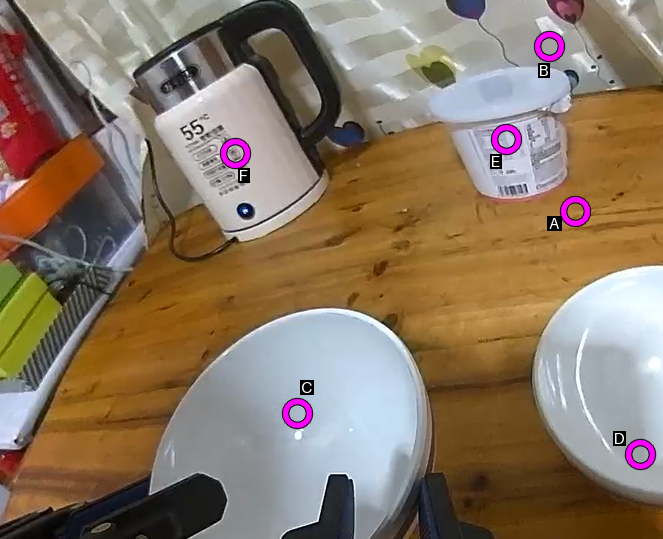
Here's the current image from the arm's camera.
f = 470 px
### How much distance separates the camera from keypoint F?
47.5 cm.

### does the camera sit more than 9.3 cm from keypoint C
Yep.

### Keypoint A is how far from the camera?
32.7 cm.

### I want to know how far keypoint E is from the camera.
32.9 cm.

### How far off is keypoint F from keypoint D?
44.1 cm.

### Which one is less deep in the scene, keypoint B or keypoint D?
Keypoint D.

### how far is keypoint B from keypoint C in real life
56.2 cm.

